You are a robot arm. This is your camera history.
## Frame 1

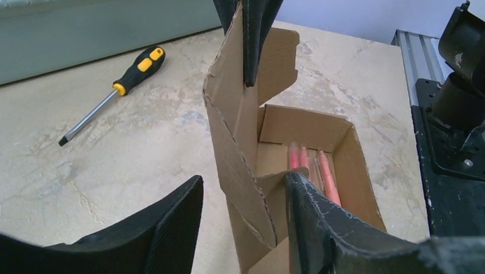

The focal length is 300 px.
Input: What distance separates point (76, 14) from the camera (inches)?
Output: 15.2 inches.
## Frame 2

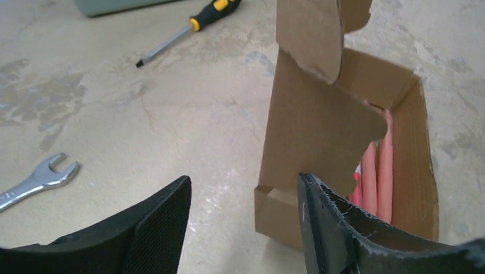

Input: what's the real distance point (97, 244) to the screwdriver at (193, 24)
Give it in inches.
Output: Around 14.9 inches.
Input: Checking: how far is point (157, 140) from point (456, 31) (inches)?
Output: Close to 16.8 inches.
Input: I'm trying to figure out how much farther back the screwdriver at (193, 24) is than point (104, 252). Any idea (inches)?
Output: Around 13.2 inches deeper.
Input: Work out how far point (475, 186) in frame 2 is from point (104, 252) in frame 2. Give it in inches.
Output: That's roughly 11.4 inches.
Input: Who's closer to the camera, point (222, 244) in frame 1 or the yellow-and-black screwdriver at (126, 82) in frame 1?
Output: I'd say point (222, 244) in frame 1.
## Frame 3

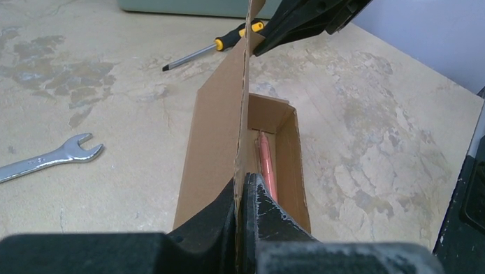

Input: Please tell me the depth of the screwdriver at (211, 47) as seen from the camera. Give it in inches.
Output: The screwdriver at (211, 47) sits about 18.0 inches away.
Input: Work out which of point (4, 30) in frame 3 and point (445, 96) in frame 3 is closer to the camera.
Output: It looks like point (4, 30) in frame 3 is nearer.
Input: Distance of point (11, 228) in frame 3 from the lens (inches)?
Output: Estimated at 9.9 inches.
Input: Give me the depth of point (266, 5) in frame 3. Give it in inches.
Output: Its depth is about 20.9 inches.
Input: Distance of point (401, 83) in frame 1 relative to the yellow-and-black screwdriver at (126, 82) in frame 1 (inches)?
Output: Approximately 16.3 inches.
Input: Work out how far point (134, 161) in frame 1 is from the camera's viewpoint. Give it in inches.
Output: 12.7 inches.
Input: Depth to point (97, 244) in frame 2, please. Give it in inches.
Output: That's 2.8 inches.
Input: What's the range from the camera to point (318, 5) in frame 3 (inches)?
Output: Somewhere near 9.9 inches.
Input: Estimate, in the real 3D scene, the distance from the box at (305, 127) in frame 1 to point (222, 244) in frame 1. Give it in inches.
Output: Just about 5.9 inches.
